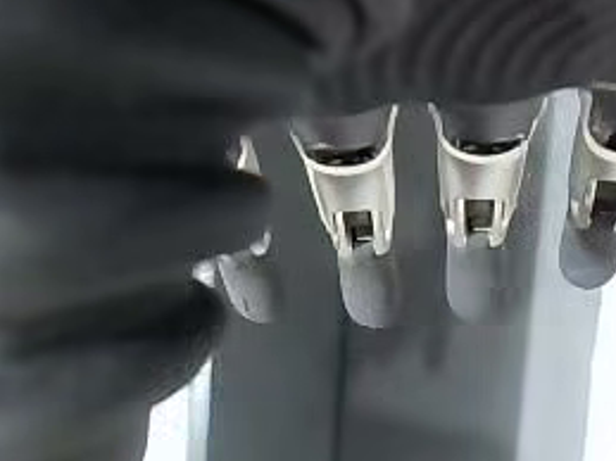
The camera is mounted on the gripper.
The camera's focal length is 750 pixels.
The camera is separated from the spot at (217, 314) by 2.7 inches.
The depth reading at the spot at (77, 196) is 2.1 inches.
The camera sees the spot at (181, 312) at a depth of 2.5 inches.
